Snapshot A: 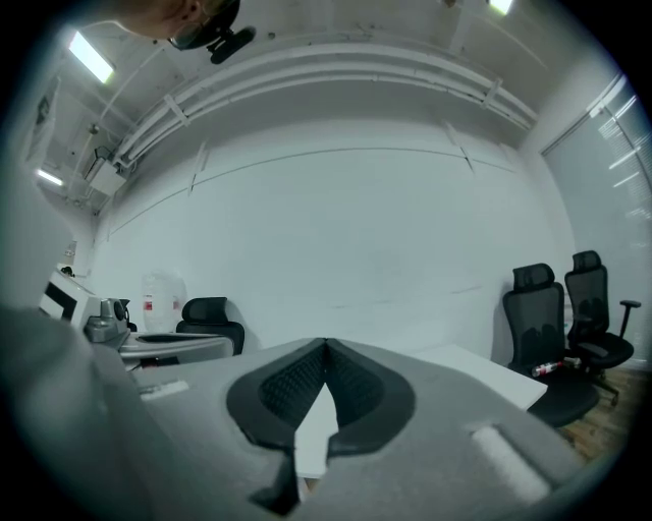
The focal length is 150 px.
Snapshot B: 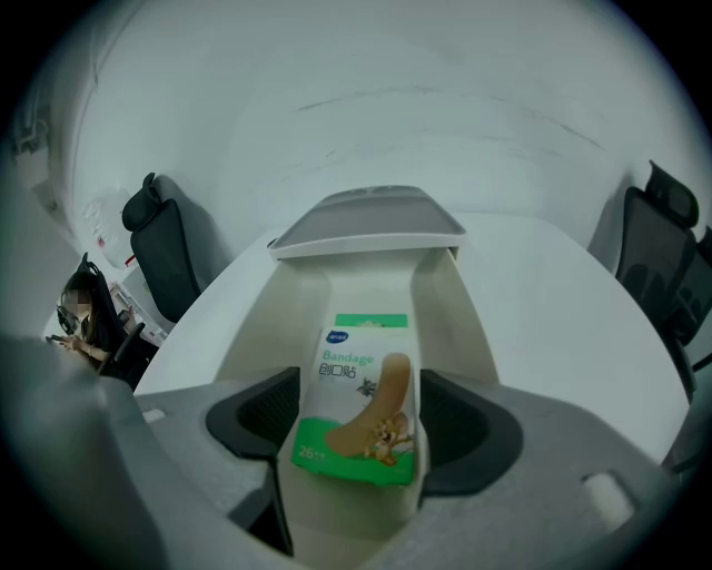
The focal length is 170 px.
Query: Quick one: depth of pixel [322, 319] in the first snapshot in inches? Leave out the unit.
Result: 32.2
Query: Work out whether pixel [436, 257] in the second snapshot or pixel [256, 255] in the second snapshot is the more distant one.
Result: pixel [256, 255] in the second snapshot
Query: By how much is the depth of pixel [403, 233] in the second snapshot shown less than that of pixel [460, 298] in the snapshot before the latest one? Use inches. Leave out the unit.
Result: 25.3
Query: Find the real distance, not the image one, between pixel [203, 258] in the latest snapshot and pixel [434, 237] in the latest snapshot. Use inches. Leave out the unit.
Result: 36.7
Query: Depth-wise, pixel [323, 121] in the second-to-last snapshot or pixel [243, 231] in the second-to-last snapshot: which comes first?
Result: pixel [243, 231] in the second-to-last snapshot
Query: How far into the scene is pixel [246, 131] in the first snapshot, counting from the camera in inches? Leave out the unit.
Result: 44.7
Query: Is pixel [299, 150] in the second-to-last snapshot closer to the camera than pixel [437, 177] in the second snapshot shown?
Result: No.
